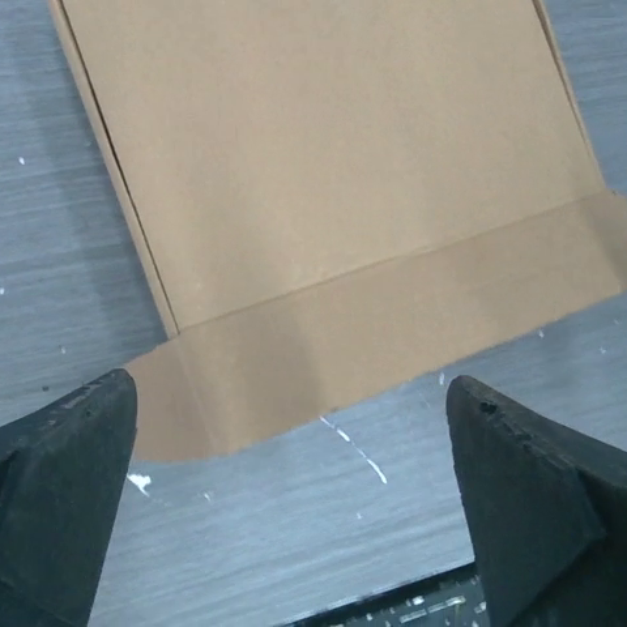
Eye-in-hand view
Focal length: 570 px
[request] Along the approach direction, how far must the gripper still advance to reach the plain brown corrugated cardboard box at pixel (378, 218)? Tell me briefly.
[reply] 142 mm ahead.
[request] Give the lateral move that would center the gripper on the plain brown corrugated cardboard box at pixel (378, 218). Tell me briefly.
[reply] For the plain brown corrugated cardboard box at pixel (378, 218): 43 mm right.
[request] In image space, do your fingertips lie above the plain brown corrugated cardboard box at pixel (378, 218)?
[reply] No.
